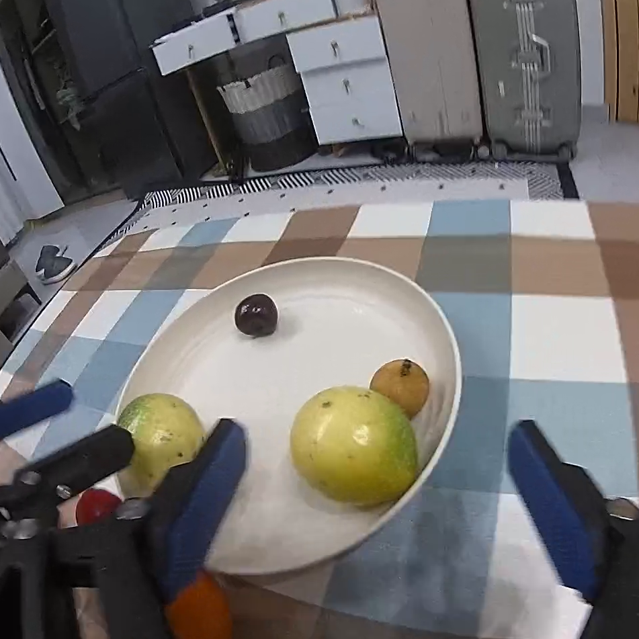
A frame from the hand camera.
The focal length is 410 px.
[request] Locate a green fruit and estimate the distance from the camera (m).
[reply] 160,440, 0.160 m
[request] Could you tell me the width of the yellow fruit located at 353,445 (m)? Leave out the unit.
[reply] 0.053
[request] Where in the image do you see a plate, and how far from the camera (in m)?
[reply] 445,340, 0.200 m
